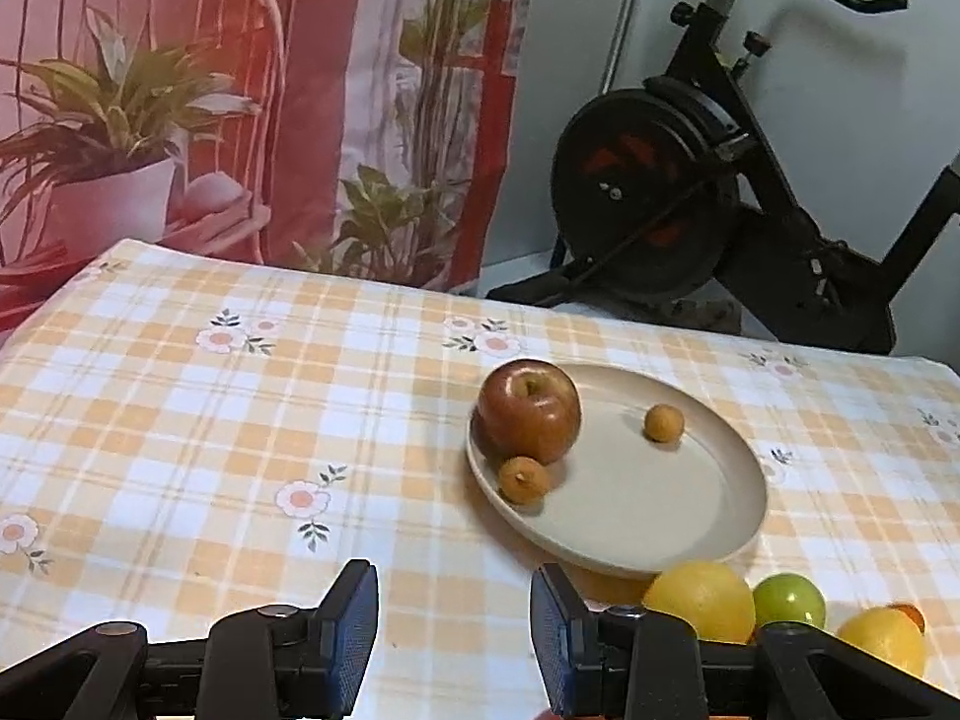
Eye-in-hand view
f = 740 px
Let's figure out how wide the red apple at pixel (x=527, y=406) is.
2.5in
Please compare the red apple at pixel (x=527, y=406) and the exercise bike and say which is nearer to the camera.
the red apple
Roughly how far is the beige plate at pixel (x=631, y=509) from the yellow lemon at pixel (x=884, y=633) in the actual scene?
6.9in
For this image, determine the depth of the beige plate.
17.3in
